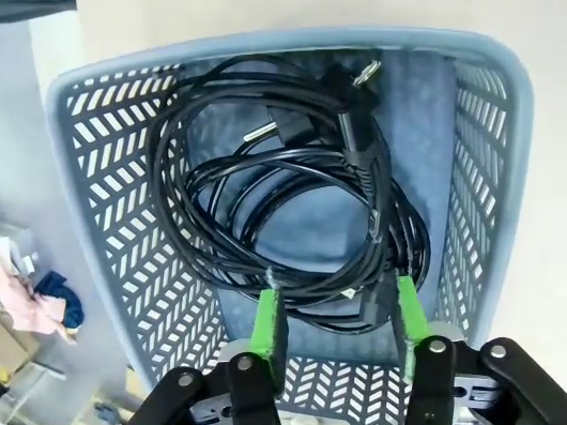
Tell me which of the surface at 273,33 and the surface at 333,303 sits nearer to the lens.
The surface at 273,33.
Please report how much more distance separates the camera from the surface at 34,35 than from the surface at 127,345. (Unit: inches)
43.3 inches.
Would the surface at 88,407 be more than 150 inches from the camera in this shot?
No.
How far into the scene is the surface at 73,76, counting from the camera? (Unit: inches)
6.4 inches.
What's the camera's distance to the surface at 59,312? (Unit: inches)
79.0 inches.
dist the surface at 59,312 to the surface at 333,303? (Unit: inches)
88.0 inches.
